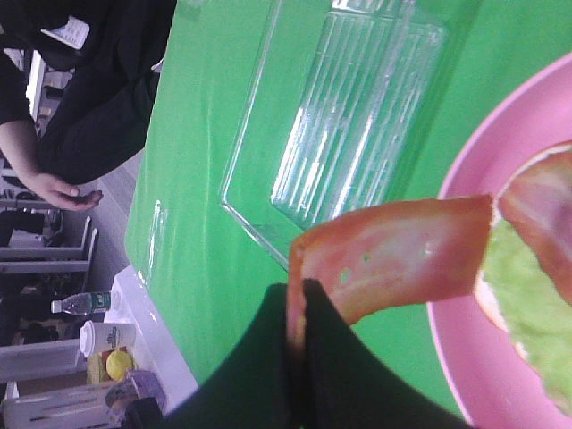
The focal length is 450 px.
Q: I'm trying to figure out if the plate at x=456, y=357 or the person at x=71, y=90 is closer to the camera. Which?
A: Looking at the plate at x=456, y=357 and the person at x=71, y=90, the camera sits closer to the plate.
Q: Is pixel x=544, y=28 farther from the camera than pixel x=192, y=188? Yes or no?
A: No.
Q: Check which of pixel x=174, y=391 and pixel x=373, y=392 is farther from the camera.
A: Of the pair pixel x=174, y=391 and pixel x=373, y=392, the one farther out is pixel x=174, y=391.
